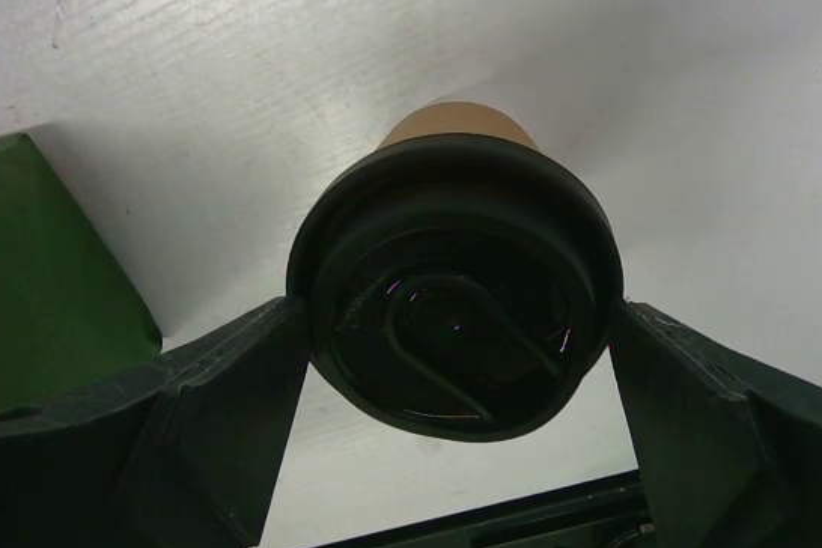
**Question:** how far is the takeout coffee located at (456, 297) off the gripper centerline, left or right?
**Answer:** 0.2 cm right

